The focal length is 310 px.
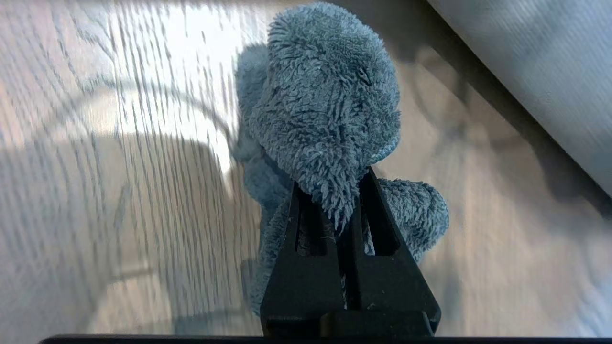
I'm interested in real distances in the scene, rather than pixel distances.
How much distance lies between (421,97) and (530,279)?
0.621 feet

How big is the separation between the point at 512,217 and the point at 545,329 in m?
0.118

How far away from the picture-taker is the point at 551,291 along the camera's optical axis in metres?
0.278

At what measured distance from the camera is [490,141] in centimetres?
24.0

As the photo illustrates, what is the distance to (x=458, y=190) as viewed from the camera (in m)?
0.241

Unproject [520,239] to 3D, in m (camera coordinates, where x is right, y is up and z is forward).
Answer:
(0.178, -0.053, 0.262)

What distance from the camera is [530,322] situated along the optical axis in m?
0.279

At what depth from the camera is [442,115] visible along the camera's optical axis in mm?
230

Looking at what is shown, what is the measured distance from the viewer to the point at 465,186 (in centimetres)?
24.1

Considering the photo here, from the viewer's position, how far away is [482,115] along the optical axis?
23.7 centimetres

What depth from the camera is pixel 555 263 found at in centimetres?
27.3

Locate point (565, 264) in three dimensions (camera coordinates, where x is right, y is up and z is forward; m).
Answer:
(0.227, -0.078, 0.275)

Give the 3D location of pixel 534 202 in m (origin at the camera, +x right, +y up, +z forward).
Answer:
(0.188, -0.022, 0.258)

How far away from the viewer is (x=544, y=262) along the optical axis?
271 millimetres

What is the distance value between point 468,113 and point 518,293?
166 millimetres
